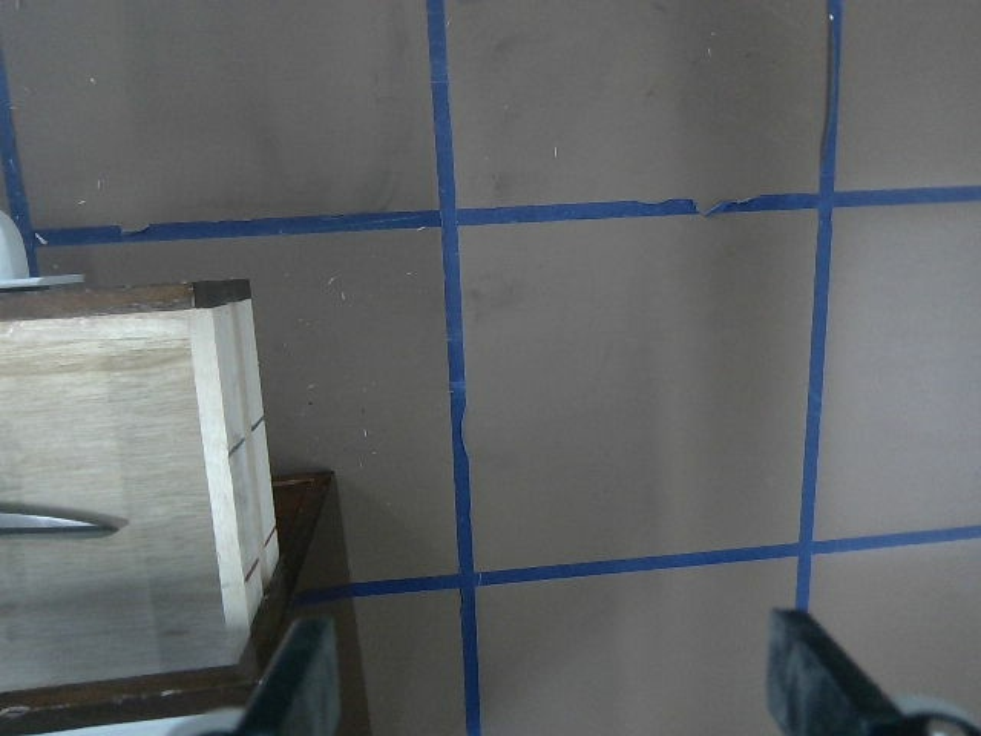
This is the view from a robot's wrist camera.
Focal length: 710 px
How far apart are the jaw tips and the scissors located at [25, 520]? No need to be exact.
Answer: Roughly 0.27m.
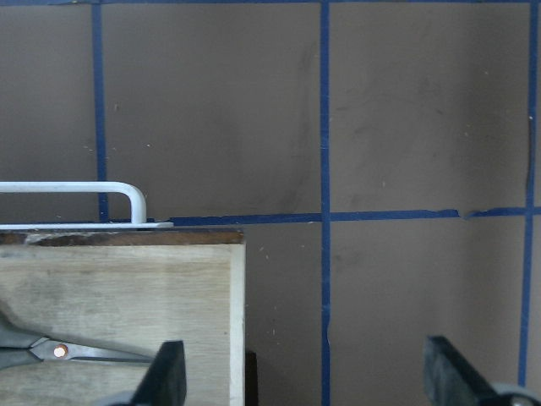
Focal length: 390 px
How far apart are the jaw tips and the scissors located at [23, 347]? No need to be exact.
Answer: Roughly 0.26m.
